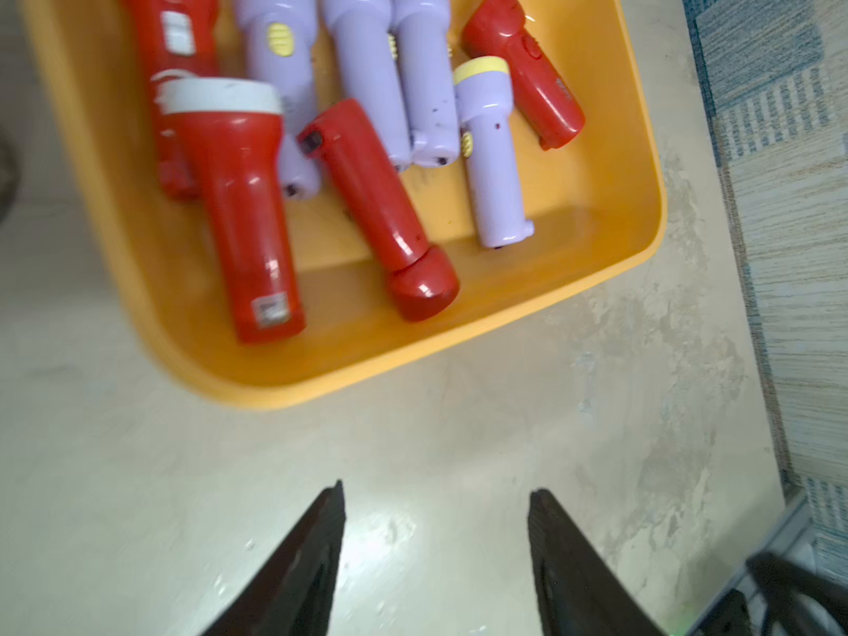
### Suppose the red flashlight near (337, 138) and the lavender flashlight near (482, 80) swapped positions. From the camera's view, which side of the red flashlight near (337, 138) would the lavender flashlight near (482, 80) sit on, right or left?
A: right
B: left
B

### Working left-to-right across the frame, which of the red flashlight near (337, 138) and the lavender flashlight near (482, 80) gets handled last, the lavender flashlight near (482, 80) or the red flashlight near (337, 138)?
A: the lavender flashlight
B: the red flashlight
A

